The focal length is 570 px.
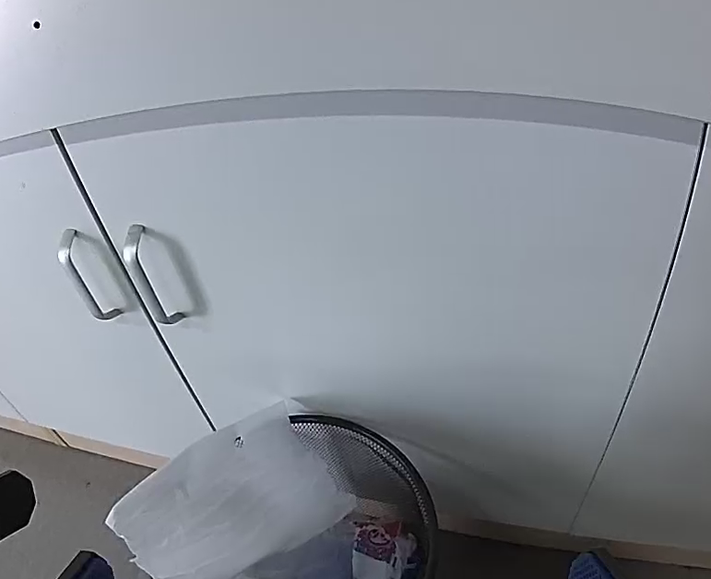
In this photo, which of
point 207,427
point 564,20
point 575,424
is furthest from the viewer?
point 207,427

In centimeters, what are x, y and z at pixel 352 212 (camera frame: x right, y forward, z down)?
(-0.2, 36.7, -5.0)

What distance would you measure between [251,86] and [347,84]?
0.181 feet

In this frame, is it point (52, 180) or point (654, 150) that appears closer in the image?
point (654, 150)

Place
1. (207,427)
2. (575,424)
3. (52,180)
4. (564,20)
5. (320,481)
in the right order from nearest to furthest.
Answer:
(564,20) → (52,180) → (575,424) → (320,481) → (207,427)

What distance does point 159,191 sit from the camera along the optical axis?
0.395m

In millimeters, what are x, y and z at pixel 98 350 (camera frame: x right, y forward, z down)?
(-289, 589, 60)

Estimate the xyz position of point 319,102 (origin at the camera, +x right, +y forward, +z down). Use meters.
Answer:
(-0.019, 0.304, -0.105)

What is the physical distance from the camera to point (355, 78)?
28.6 centimetres

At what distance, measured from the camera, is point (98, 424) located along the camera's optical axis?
2.485ft

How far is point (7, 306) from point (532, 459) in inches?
23.85

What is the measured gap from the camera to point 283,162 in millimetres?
347

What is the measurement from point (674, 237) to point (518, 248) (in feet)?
0.330

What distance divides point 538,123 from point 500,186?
51 millimetres

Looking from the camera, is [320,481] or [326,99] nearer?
[326,99]

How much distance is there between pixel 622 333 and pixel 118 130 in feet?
1.230

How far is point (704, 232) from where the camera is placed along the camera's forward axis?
0.966ft

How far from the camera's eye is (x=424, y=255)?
14.83 inches

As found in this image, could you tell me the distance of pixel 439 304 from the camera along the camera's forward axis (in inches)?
16.08

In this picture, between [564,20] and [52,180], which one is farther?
[52,180]

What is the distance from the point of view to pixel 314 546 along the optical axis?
0.518 m

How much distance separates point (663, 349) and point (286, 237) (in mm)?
285

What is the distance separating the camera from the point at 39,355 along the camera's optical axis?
2.120 feet
